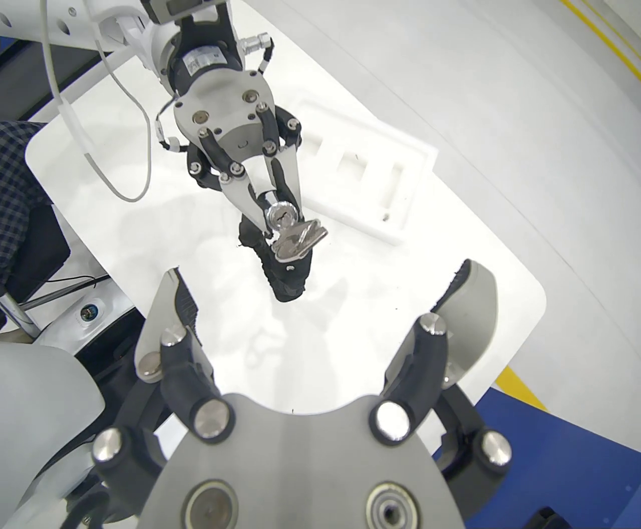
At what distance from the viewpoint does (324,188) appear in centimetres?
44.5

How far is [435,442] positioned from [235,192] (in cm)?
53.9

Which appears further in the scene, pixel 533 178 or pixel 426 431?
pixel 533 178

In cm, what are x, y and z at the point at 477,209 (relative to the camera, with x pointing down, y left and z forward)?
(-23.9, -81.6, 115.8)

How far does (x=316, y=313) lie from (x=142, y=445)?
15.17 inches

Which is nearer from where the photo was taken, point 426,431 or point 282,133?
point 282,133

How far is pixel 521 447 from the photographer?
1.219 feet

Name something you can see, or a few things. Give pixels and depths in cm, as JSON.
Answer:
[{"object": "keyhole", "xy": [282, 213], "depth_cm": 15.9}]

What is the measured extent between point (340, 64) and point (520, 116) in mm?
1063

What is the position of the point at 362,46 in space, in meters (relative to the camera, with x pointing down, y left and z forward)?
(-1.185, -0.274, 1.282)

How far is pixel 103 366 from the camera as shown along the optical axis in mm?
666

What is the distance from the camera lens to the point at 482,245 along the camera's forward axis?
480 mm

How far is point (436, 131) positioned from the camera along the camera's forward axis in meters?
1.22

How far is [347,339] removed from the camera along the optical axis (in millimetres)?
441

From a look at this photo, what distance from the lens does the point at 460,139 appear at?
1219 millimetres

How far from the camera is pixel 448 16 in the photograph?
1367 mm

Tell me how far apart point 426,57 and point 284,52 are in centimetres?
127.5
